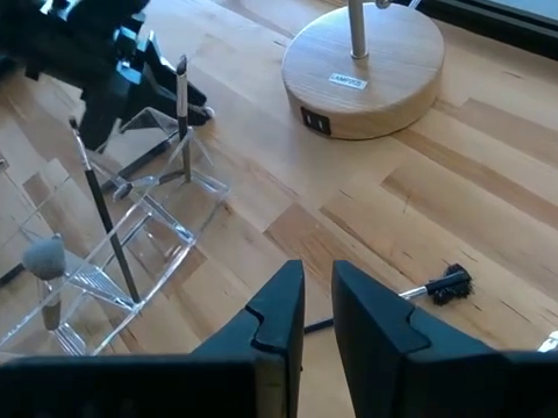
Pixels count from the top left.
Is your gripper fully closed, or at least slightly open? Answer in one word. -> Open
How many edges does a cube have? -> Twelve edges
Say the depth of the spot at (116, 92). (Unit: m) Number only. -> 0.268
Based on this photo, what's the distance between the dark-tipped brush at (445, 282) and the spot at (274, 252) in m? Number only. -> 0.123
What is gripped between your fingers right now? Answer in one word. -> Nothing
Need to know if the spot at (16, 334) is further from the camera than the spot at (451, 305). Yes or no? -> Yes
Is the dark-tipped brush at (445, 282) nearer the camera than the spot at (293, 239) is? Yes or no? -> Yes
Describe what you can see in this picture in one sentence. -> A gripper's two dark fingers point over a wooden tabletop where a brush with black bristles lies, with a clear organizer holding more brushes on the left, a round wooden base with a metal pole at the top, and another dark robotic device in the upper left.
